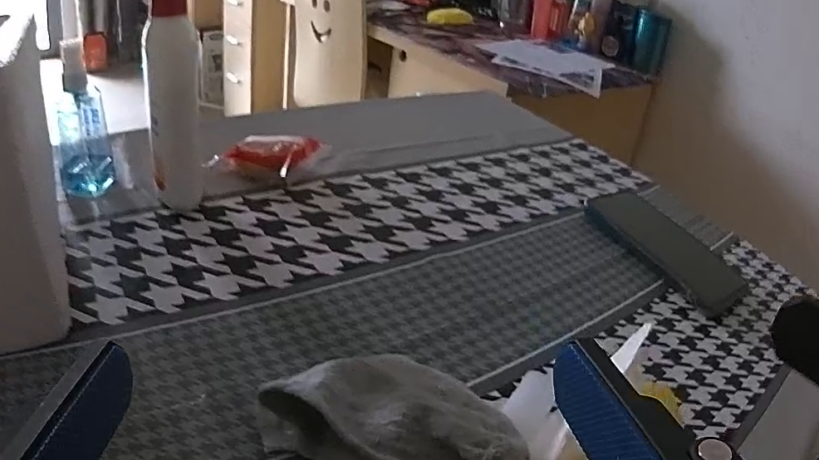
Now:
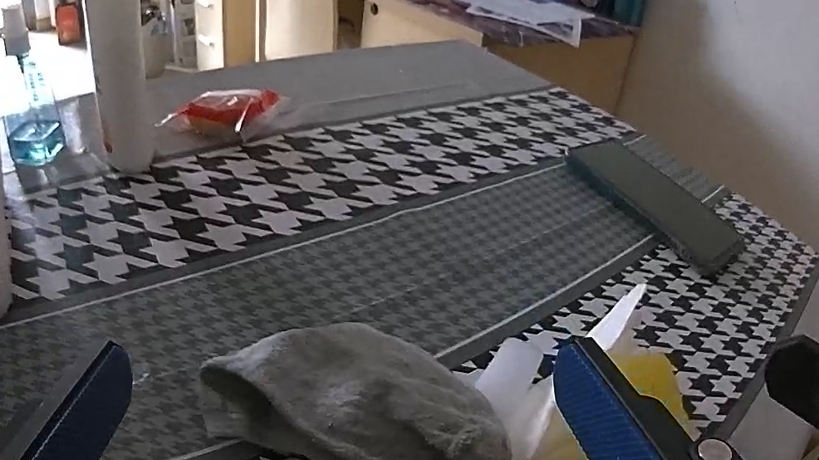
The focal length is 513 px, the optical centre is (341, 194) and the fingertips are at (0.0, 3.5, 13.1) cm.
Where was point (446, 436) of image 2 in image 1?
[478, 450]
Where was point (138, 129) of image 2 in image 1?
[190, 169]
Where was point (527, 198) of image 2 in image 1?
[548, 246]
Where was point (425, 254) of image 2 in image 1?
[456, 295]
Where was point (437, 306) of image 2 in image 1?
[466, 342]
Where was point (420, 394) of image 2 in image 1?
[455, 416]
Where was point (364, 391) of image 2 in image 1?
[406, 412]
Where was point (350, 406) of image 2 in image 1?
[393, 425]
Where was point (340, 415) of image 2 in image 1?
[386, 433]
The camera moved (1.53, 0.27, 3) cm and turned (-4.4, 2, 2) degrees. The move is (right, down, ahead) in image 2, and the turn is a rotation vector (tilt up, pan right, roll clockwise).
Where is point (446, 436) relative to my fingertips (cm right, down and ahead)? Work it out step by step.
Match in image 1: (478, 450)
Lens distortion: too large to triangulate
Estimated depth ≈ 16.3 cm
Right of the camera ≈ 3.7 cm
Down from the camera ≈ 8.5 cm
From the fingertips = (right, down, depth) - fingertips = (3.7, 8.5, 16.3) - (0.0, 3.5, 13.1) = (3.7, 5.0, 3.2) cm
Is that point where the fingertips would close? no
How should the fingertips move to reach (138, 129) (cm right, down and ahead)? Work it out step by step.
Match in image 1: (190, 169)
Lens distortion: too large to triangulate
Estimated depth ≈ 33.4 cm
Right of the camera ≈ -14.1 cm
Down from the camera ≈ -4.5 cm
From the fingertips = (right, down, depth) - fingertips = (-14.1, -4.5, 33.4) - (0.0, 3.5, 13.1) = (-14.1, -8.0, 20.3) cm
Is that point where the fingertips would close? no
